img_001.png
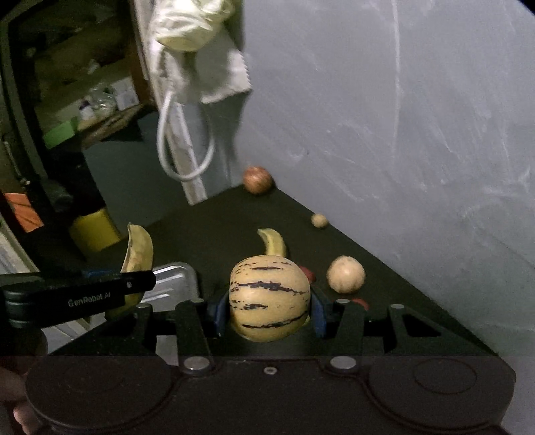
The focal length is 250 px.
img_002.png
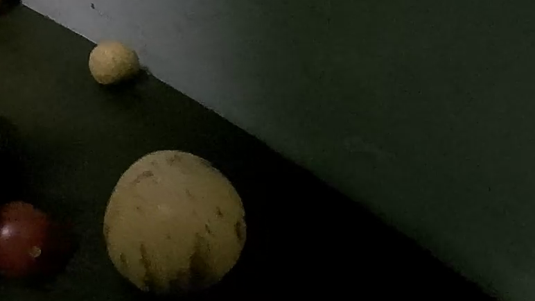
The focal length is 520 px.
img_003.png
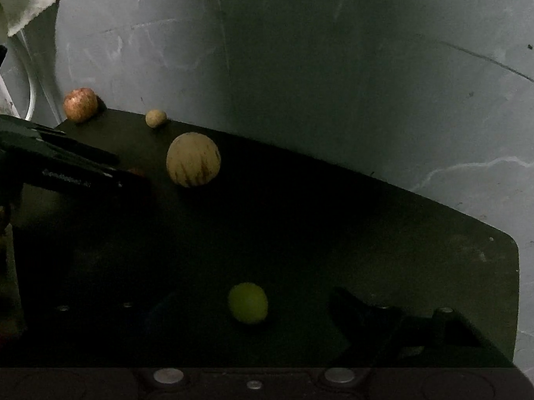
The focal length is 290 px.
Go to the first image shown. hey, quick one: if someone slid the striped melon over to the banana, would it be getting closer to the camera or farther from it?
Farther.
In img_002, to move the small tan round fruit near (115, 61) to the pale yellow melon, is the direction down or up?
Down.
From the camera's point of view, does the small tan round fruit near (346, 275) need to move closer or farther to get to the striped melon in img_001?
Closer.
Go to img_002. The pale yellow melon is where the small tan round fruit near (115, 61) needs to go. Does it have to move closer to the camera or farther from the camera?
Closer.
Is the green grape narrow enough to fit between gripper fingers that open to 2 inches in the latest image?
Yes.
